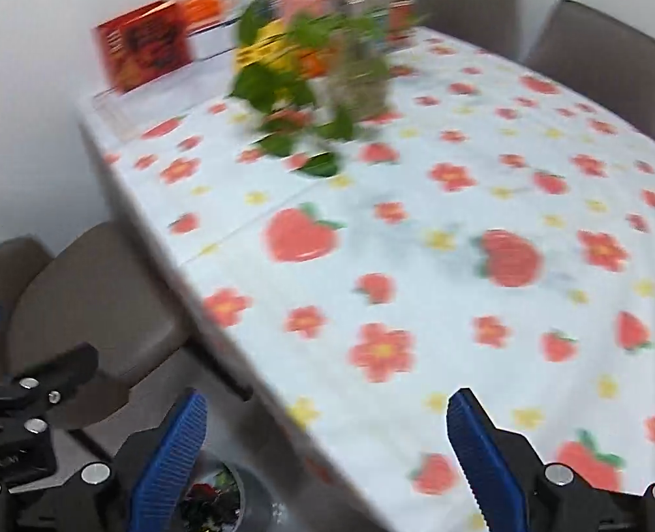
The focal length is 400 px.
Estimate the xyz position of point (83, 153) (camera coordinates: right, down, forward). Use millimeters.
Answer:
(-592, -284, 823)

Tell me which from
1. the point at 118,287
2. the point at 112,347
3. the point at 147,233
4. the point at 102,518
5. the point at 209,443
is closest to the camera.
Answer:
the point at 102,518

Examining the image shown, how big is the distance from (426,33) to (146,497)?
1019 millimetres

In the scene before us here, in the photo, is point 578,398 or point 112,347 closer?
point 578,398

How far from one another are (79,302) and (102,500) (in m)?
0.844

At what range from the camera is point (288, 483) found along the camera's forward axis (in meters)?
0.918

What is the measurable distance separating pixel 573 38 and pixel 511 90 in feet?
1.751

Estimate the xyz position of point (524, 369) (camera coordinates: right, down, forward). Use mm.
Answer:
(174, 90, 315)

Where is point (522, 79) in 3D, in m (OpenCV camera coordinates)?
(0.390, -0.380, 0.676)

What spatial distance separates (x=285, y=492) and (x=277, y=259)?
767 mm

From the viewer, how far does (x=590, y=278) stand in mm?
371

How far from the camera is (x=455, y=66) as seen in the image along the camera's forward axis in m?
0.702

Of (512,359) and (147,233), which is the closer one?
(512,359)

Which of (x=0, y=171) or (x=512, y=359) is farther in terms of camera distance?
(x=0, y=171)

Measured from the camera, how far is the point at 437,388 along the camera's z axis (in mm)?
312

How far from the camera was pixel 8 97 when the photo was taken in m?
0.606

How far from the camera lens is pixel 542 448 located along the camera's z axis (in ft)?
0.882

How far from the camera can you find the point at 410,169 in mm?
489

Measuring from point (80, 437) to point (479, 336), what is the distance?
83.6 cm

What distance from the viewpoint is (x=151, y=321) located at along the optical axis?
716 mm

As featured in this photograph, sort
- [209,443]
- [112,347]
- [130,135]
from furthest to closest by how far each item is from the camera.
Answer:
[209,443] > [112,347] > [130,135]

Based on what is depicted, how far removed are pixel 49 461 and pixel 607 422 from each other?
39.0 cm

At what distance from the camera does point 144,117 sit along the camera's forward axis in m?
0.641
